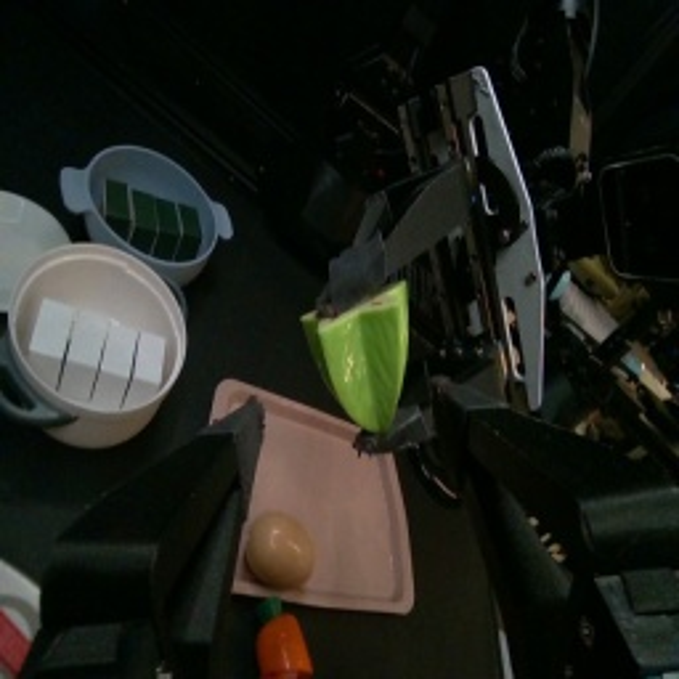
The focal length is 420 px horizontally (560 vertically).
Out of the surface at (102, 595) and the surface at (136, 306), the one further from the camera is the surface at (136, 306).
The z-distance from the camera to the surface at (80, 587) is 6.9 cm.
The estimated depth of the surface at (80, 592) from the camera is 6.9 cm.
